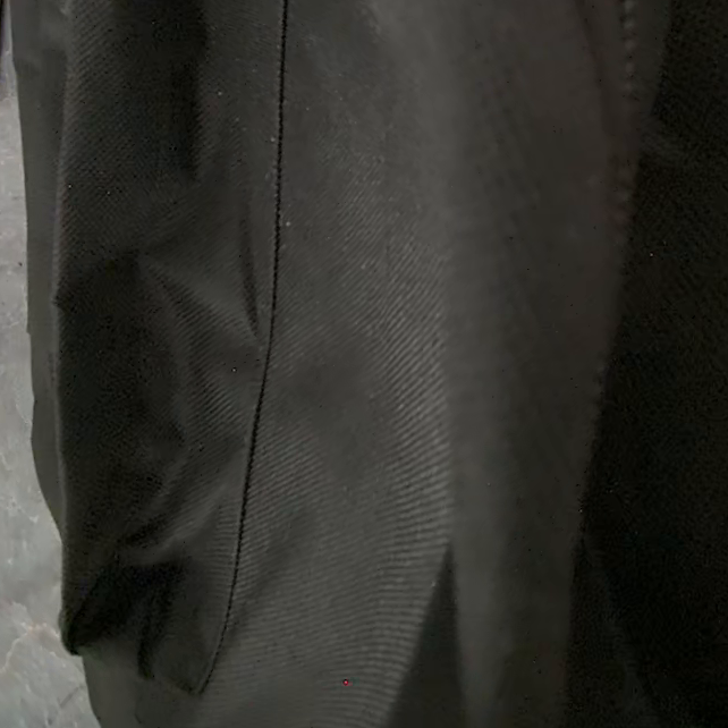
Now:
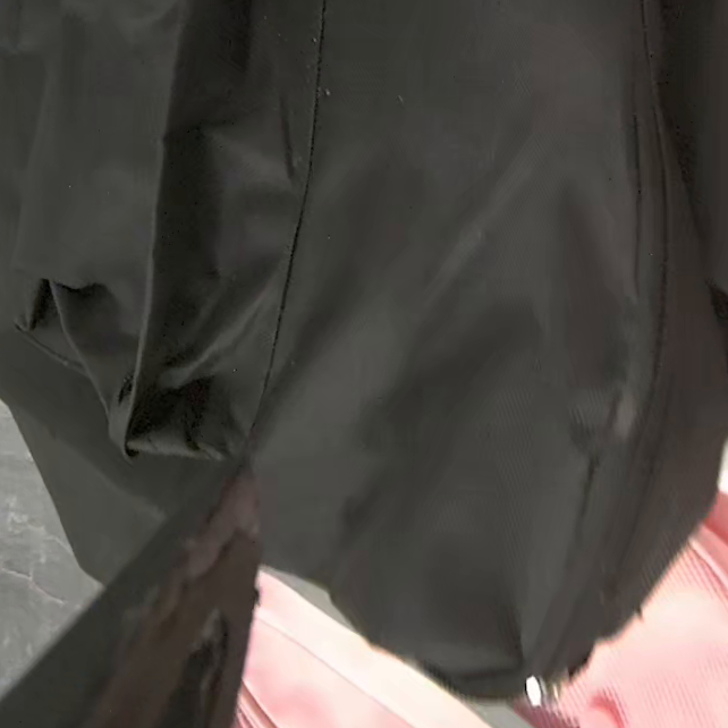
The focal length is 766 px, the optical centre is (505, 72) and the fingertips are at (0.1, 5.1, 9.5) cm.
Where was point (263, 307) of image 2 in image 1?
[224, 505]
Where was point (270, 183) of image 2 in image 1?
[231, 330]
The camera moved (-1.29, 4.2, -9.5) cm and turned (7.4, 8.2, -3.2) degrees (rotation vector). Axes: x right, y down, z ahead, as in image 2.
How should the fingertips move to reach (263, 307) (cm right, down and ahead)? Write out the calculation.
In image 1: (224, 505)
Lens distortion: small
With the camera's turn undone = (224, 505) rotated by (-7.4, -8.2, 3.2) degrees = (27, 663)
Shift in y = 663 − 307 = 356 px
Pixels from centre = 663 − 72 = 591 px
Depth = (focal length × move down − pixels from centre × move ahead) / shift = (766 × 4.2 − 591 × (-9.5)) / 356 = (3217.2 − (-5614.5)) / 356 = 8831.7 / 356 = 24.8 cm
Right of the camera ≈ -7.9 cm
Down from the camera ≈ 7.1 cm
Offset = (right, down, depth) − fingertips = (-7.9, 7.1, 24.8) − (0.1, 5.1, 9.5) = (-8.0, 2.0, 15.3) cm
Between the fingers? no
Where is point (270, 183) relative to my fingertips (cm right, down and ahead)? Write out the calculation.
In image 1: (231, 330)
Lens distortion: small
With the camera's turn undone = (231, 330) rotated by (-7.4, -8.2, 3.2) degrees = (61, 447)
Shift in y = 447 − 183 = 264 px
Pixels from centre = 447 − 72 = 375 px
Depth = (focal length × move down − pixels from centre × move ahead) / shift = (766 × 4.2 − 375 × (-9.5)) / 264 = (3217.2 − (-3562.5)) / 264 = 6779.7 / 264 = 25.7 cm
Right of the camera ≈ -7.9 cm
Down from the camera ≈ 3.5 cm
Offset = (right, down, depth) − fingertips = (-7.9, 3.5, 25.7) − (0.1, 5.1, 9.5) = (-8.0, -1.6, 16.2) cm
Between the fingers? no
